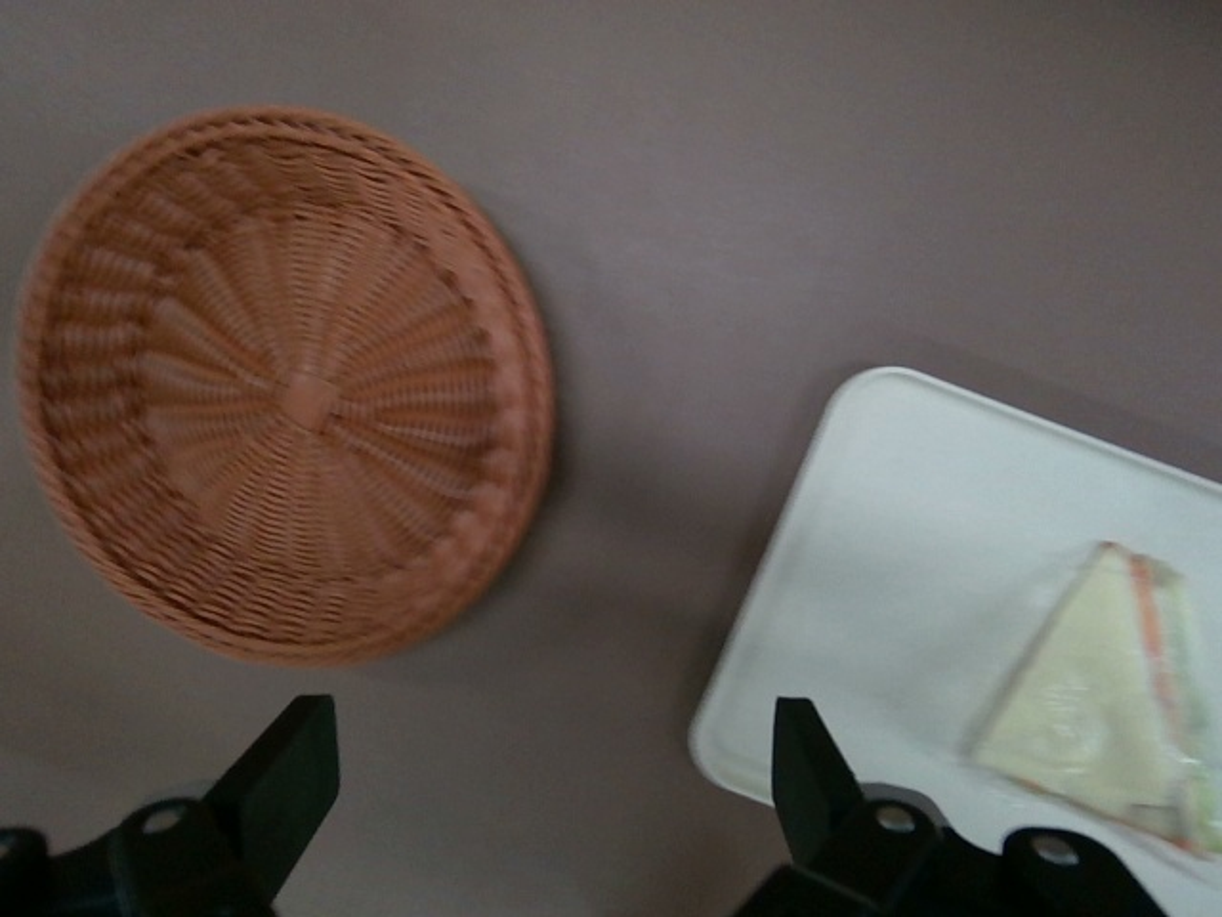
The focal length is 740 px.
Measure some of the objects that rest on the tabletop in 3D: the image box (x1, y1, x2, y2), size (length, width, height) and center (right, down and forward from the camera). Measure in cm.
brown wicker basket: [19, 109, 554, 665], [28.4, 28.2, 5.7], [-17.2, -3.4, 41.6] cm

